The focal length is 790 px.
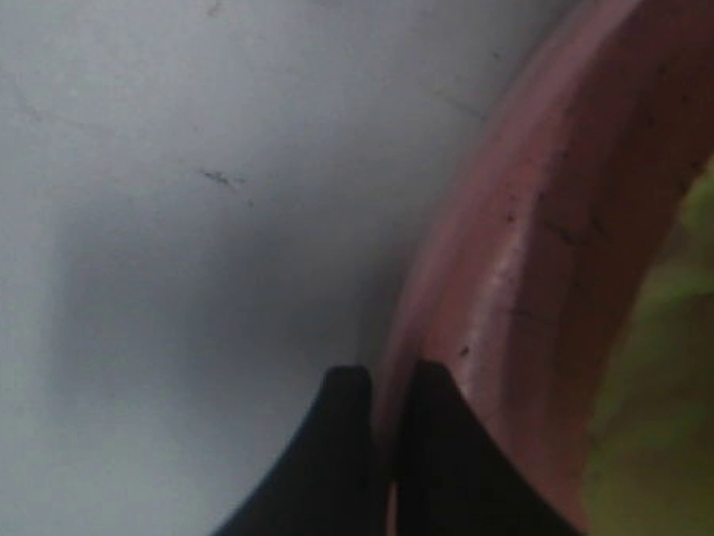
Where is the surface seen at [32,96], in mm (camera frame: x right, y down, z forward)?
(-49, -26, 119)

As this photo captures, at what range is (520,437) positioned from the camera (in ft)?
0.420

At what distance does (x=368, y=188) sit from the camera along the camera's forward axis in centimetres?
12.5

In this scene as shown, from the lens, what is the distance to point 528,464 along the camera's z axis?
0.424ft

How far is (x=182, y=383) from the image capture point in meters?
0.138

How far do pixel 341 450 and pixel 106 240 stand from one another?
0.059 metres

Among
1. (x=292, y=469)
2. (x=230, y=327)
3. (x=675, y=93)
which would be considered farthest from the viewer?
(x=230, y=327)

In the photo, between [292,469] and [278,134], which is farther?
[278,134]

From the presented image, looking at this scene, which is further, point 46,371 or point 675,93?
point 46,371

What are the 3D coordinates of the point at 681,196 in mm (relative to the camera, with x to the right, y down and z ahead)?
(48, -11, 115)

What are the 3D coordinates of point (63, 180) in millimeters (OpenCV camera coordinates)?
(-46, -14, 124)

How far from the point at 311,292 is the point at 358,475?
4.6 cm

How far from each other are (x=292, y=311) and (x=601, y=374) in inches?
2.00

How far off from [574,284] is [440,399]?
0.032 meters

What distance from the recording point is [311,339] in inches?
5.32

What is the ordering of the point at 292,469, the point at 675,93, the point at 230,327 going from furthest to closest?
the point at 230,327
the point at 675,93
the point at 292,469

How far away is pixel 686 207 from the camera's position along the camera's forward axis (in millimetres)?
116

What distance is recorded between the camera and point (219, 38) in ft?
0.382

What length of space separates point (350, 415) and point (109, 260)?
53 millimetres

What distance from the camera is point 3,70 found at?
11.8cm

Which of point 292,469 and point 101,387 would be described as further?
point 101,387

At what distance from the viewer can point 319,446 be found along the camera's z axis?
0.303ft

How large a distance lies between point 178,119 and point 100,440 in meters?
0.059
